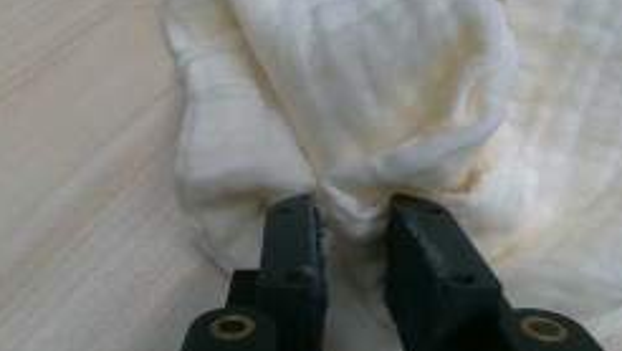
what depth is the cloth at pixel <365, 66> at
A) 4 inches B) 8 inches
A
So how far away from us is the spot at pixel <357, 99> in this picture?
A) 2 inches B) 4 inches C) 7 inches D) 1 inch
B
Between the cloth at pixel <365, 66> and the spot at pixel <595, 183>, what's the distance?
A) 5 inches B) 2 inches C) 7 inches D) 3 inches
B
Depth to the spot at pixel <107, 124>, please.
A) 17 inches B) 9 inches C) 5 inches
C
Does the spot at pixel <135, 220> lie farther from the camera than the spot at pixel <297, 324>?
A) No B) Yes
B
